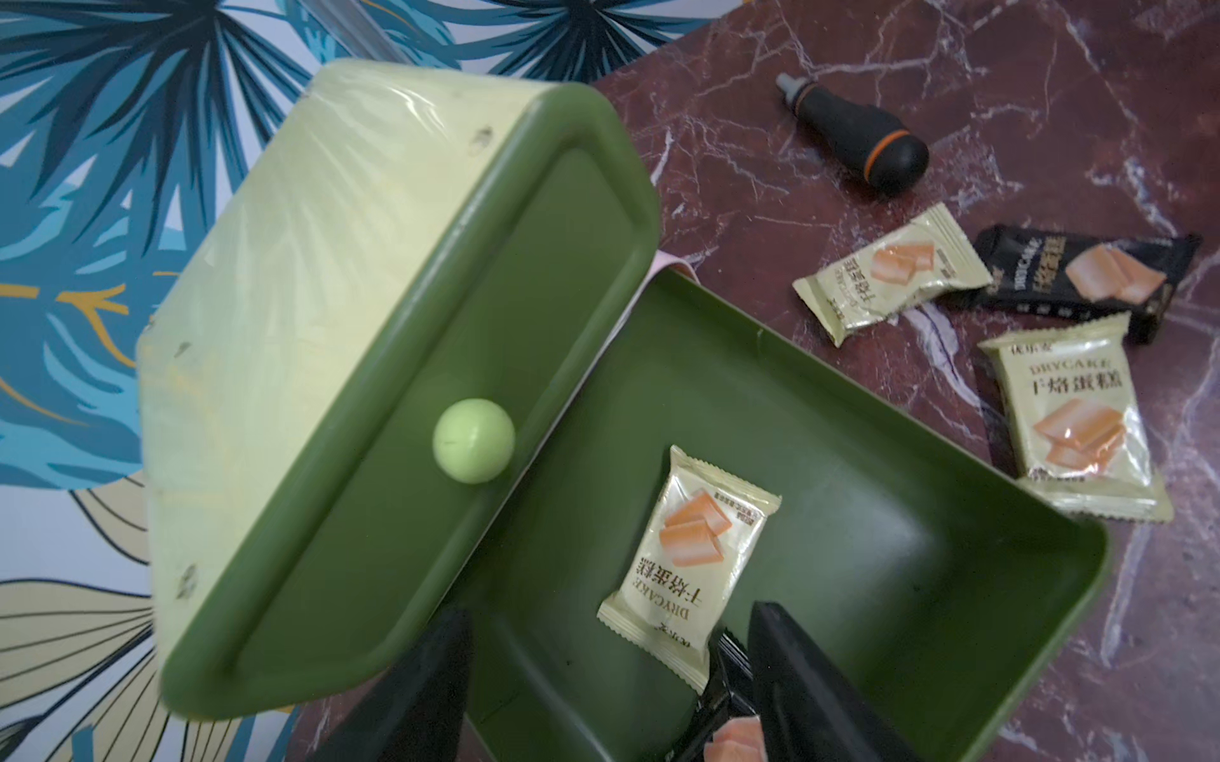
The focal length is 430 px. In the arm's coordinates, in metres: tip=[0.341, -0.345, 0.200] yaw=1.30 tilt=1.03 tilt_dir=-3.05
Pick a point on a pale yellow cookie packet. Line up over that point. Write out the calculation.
Pale yellow cookie packet: pixel (1061, 369)
Spot straight below the gripper: (778, 610)
Offset right in the picture: about 0.150 m
Offset up in the picture: about 0.097 m
Picture right, in the arm's axes = (cos(yaw), sin(yaw)) = (cos(1.30), sin(1.30)) = (0.267, 0.964)
Picture up, in the arm's axes = (-sin(yaw), cos(yaw)) = (-0.964, 0.267)
Move = offset right * picture right + offset up * picture up = 0.150 * (0.267, 0.964) + 0.097 * (-0.964, 0.267) = (-0.053, 0.170) m
New position = tip + move = (0.341, -0.345) + (-0.053, 0.170) = (0.288, -0.175) m
Length of the move = sqrt((-0.053)^2 + 0.170^2) = 0.178 m
Lined up before the move (within 0.02 m)? 0.178 >= 0.02, so no
